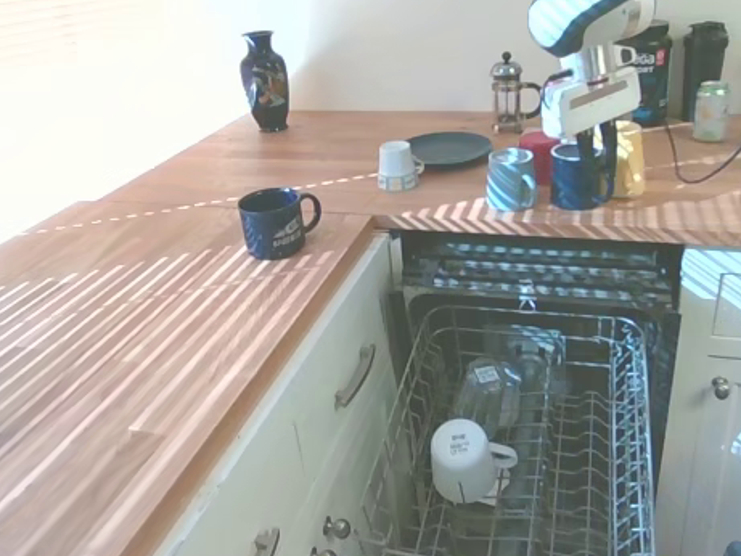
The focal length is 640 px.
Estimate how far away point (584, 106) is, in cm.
97.2
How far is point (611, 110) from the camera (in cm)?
100.5
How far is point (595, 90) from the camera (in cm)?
98.5
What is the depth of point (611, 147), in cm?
102.6
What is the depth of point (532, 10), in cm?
85.1
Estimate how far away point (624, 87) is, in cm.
101.6
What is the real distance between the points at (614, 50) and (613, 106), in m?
0.09
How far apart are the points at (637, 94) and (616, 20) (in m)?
0.23
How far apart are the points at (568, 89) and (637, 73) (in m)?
0.15
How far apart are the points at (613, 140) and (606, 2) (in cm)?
32.6
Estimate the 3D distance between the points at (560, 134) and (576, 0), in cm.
22.5
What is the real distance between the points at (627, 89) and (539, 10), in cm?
26.5
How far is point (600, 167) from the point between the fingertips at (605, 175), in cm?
3.1
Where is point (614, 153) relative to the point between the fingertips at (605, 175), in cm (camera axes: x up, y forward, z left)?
3.6, -1.0, -1.3
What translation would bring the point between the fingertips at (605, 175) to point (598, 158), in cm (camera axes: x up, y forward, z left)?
2.7, -2.9, 1.9
